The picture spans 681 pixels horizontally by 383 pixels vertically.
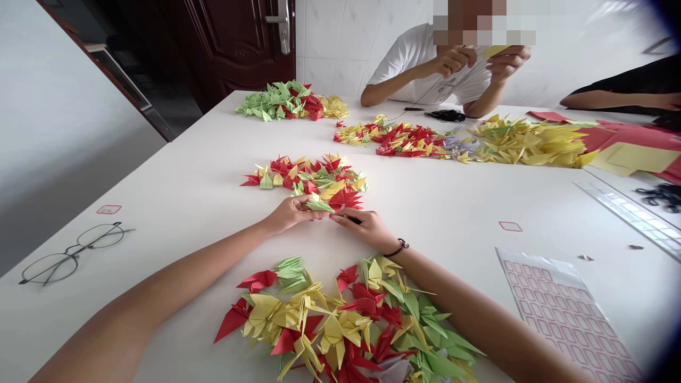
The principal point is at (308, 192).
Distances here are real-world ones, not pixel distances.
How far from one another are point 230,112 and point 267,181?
0.520 meters

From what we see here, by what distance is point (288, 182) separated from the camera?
0.377 m

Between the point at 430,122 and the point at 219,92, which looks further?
the point at 219,92

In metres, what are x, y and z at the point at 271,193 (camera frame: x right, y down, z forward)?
(-0.085, 0.004, 0.382)

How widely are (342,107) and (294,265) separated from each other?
76.0cm

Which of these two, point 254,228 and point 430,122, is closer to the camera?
point 254,228

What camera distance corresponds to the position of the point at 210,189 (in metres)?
0.390

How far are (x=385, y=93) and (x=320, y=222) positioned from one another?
0.732 meters

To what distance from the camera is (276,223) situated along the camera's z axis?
0.892ft

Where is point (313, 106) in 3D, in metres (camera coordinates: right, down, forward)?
(0.017, -0.425, 0.628)

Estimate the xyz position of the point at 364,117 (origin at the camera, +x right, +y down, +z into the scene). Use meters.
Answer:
(0.254, -0.450, 0.759)

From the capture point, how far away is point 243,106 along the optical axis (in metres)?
0.665

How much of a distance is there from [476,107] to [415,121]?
0.222 metres

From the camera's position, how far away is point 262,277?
250 mm

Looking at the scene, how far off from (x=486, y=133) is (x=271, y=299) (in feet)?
3.058

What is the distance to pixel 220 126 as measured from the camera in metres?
0.590

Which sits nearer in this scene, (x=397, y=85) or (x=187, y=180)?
(x=187, y=180)

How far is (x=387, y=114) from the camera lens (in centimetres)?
72.8

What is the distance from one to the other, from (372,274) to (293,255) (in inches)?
4.99

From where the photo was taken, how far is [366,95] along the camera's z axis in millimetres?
716

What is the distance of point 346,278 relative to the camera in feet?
0.828

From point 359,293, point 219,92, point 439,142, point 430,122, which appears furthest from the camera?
point 219,92

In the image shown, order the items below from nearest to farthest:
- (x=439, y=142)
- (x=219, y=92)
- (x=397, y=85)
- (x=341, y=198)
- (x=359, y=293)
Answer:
(x=359, y=293)
(x=341, y=198)
(x=439, y=142)
(x=397, y=85)
(x=219, y=92)
